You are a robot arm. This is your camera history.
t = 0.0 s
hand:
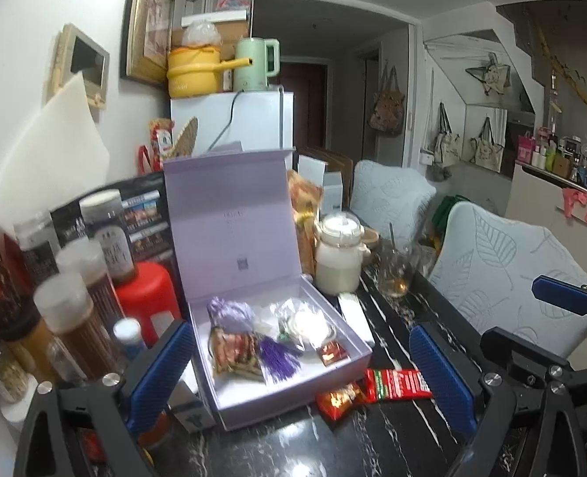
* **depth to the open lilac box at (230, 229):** 46.3 centimeters
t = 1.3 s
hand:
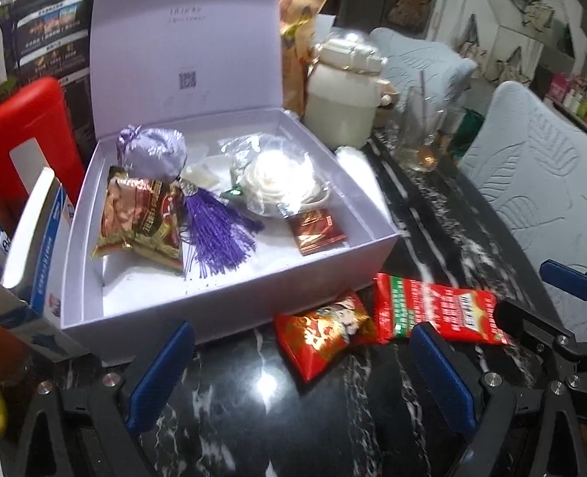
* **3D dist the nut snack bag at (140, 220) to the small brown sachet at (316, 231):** 14.5 centimeters
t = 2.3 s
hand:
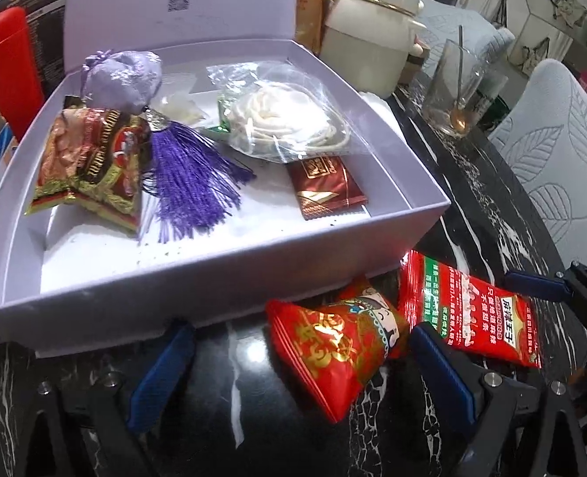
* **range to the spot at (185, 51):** 18.5 centimeters
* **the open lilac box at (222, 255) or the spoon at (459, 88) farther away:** The spoon
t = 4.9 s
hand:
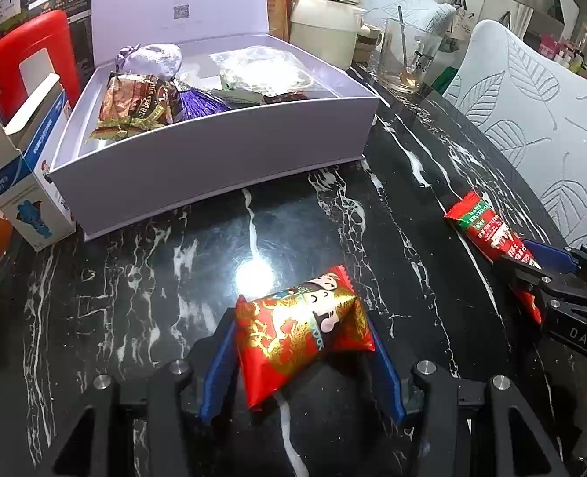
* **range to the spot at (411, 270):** 15.6 centimeters
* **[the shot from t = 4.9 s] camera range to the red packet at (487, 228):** 16.9 centimeters
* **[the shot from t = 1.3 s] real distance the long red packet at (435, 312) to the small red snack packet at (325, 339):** 10.5 centimeters
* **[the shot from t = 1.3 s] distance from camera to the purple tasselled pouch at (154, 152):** 19.7 centimeters
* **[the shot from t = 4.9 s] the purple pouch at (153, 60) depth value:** 18.2 centimeters
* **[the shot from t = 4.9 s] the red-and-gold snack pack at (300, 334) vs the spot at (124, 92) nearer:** The red-and-gold snack pack at (300, 334)
